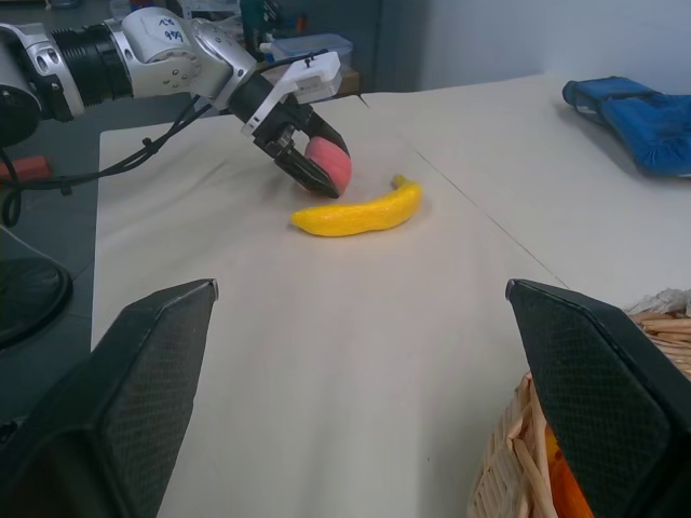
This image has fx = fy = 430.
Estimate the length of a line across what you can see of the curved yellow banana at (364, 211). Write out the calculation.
Actual span ≈ 12.5 cm
Edge pixels: (308, 232), (421, 191)
Apparent span = √((421 − 308)² + (232 − 191)²) = 120 px
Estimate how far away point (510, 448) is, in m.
0.16
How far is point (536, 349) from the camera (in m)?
0.09
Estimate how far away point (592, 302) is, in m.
0.08
